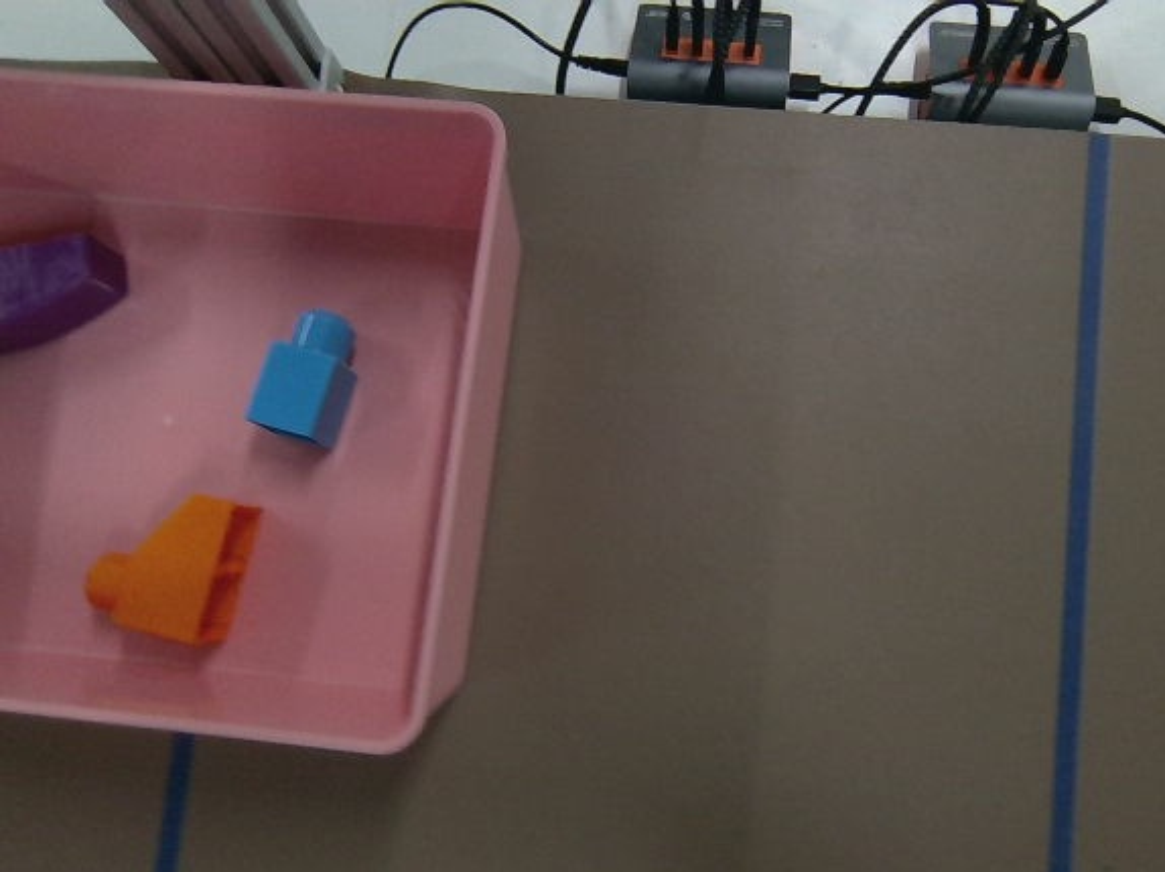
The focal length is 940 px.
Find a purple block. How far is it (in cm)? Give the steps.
Pixel: (61, 282)
Edge pixels: (50, 240), (67, 332)
Apparent size = sqrt((67 - 50)^2 + (332 - 240)^2) = 94 px
True size ≈ 4.3 cm
Distance from the camera = focal length * true size / apparent size = 940 * 4.3 / 94 = 43.0 cm
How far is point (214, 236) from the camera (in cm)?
45.5
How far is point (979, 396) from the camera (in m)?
0.44
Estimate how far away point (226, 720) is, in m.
0.33
